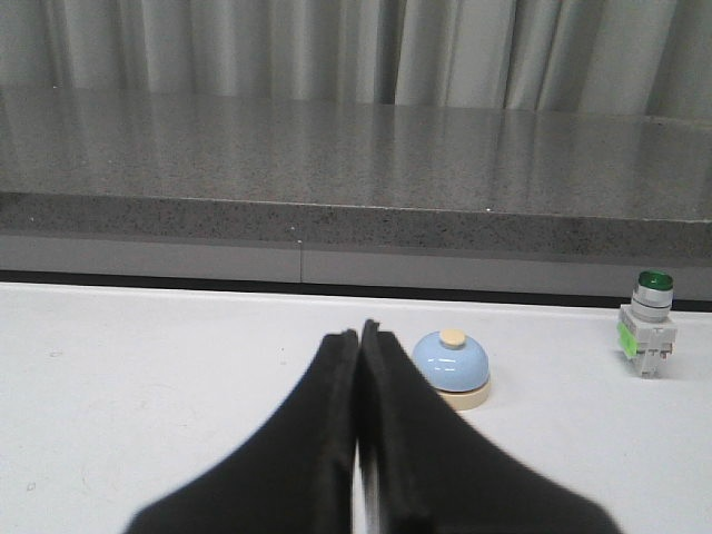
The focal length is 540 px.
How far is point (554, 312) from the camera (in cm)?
53.2
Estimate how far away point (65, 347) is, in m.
0.446
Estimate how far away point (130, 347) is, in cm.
45.1
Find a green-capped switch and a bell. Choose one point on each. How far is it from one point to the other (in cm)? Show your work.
Green-capped switch: pixel (645, 325), depth ≈ 42.1 cm
Bell: pixel (453, 365), depth ≈ 39.5 cm
Offset across the image ≈ 15.4 cm
Depth offset = 42.1 − 39.5 = 2.6 cm
Distance = √(offset across the image² + depth offset²) = √(15.4² + 2.6²) = 15.6 cm
